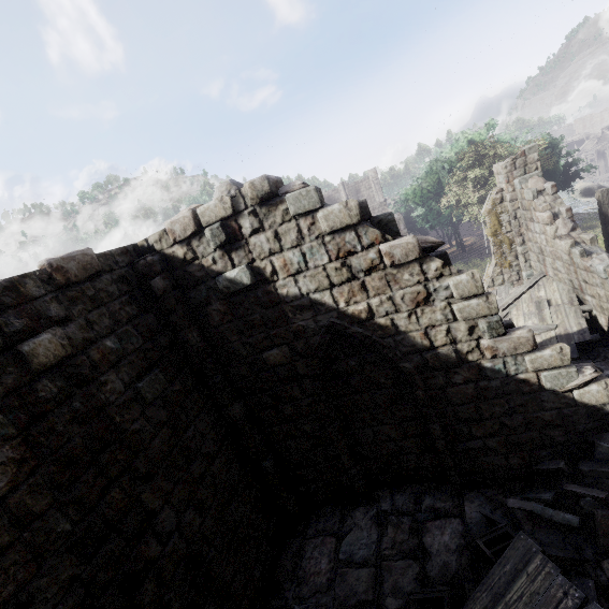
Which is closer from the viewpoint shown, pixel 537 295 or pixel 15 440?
pixel 15 440

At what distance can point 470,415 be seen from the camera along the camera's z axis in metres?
6.30

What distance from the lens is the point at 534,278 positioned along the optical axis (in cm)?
1265

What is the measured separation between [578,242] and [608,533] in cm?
861

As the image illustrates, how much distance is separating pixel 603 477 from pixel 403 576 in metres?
3.73

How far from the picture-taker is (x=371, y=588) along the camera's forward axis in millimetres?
5877

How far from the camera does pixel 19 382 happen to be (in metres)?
3.94

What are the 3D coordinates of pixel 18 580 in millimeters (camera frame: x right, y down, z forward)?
(-2745, 2653, 3397)

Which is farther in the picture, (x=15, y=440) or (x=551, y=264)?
(x=551, y=264)

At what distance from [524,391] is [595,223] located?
2783 centimetres

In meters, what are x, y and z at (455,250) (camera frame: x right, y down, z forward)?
(17.44, -6.23, 38.89)

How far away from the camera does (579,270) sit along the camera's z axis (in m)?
10.1

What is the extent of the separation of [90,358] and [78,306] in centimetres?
74

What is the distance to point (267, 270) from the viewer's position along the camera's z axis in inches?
243

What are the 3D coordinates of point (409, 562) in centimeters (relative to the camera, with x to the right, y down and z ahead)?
(187, 456, 598)

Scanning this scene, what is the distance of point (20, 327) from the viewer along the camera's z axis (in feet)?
13.5

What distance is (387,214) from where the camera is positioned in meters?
5.92

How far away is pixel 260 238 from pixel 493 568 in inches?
243

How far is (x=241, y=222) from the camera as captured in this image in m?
6.03

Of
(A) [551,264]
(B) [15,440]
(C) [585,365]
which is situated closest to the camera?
(B) [15,440]

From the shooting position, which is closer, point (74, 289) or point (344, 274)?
point (74, 289)

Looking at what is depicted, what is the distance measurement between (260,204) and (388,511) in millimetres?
6567

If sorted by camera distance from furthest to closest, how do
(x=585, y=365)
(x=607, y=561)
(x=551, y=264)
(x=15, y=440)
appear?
(x=551, y=264) > (x=585, y=365) > (x=607, y=561) > (x=15, y=440)
